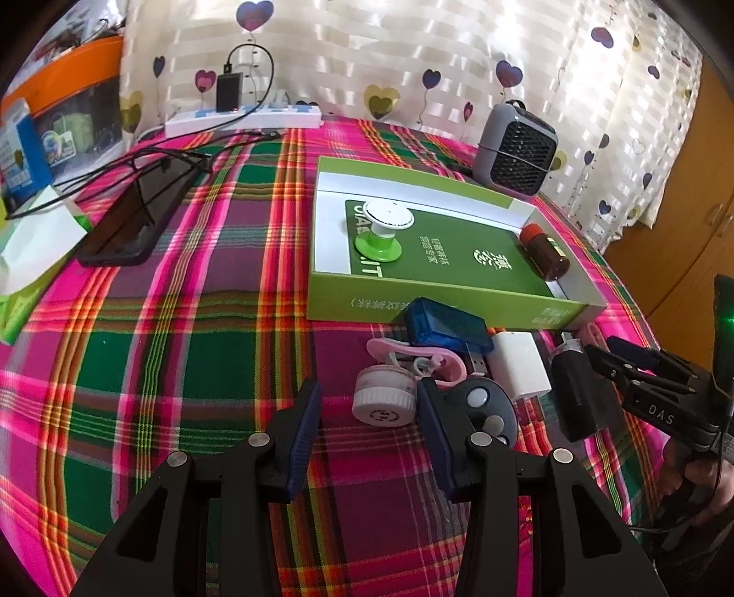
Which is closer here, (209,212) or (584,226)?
(209,212)

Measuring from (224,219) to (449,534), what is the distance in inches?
9.59

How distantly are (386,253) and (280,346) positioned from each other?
0.314ft

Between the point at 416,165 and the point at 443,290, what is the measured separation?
0.888ft

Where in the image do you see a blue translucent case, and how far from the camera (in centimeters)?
(443,326), 13.5 centimeters

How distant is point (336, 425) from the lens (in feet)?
0.39

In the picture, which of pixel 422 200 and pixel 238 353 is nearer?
pixel 238 353

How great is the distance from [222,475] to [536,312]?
0.630 feet

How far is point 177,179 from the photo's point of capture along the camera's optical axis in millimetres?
200

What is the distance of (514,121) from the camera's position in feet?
0.84

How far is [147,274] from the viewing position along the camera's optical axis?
0.14m

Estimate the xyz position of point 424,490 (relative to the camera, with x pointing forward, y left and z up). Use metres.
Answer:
(0.106, -0.026, -0.079)

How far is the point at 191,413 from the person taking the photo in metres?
0.10

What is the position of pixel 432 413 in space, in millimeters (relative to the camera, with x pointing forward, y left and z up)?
(91, -23, -35)

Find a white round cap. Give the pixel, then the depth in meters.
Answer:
(384, 398), 0.106 meters

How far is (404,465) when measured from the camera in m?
0.11

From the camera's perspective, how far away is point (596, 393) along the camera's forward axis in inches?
5.05

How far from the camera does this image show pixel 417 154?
0.37 m

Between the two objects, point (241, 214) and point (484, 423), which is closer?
point (484, 423)
